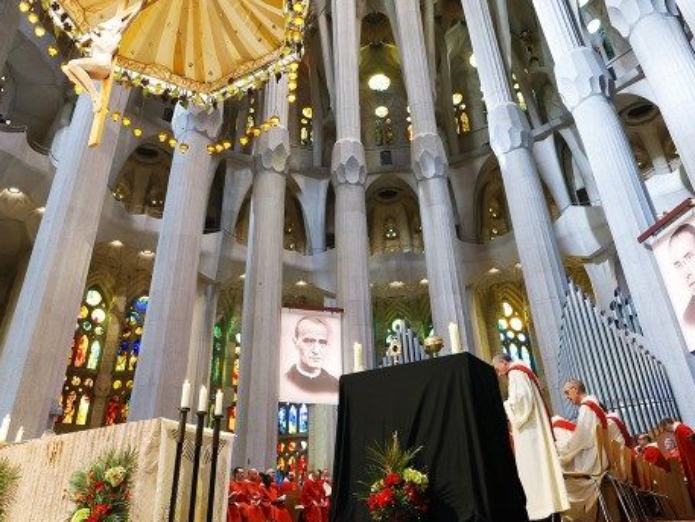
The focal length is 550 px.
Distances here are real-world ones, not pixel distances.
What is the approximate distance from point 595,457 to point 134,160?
20.6m

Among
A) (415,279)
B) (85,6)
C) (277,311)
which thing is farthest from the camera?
(415,279)

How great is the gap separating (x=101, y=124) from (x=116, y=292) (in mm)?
15882

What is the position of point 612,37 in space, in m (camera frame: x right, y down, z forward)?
(8.81, -7.46, 18.22)

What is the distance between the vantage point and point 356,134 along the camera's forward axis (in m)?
18.2

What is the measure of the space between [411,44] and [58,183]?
490 inches

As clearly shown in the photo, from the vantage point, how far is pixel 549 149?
1978cm

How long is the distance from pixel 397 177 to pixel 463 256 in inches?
177

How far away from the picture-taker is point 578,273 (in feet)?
67.4

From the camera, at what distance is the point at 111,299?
2036 cm

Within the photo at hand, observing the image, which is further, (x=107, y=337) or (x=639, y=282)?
(x=107, y=337)

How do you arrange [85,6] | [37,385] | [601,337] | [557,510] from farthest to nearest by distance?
[601,337], [37,385], [85,6], [557,510]

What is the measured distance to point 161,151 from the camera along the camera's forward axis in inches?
827

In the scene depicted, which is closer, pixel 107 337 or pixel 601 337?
pixel 601 337

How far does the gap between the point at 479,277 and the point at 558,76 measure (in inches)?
358

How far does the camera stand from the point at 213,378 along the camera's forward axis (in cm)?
2077

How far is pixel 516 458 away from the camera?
408 centimetres

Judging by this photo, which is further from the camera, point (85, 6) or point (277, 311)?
point (277, 311)

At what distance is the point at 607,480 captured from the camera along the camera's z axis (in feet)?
14.4

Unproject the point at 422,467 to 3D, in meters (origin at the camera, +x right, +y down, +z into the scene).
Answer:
(0.50, 1.40, 3.75)

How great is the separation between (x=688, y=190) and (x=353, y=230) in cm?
997

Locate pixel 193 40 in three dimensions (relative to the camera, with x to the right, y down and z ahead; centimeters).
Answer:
(-202, -290, 713)

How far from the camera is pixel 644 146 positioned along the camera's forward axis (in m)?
19.1
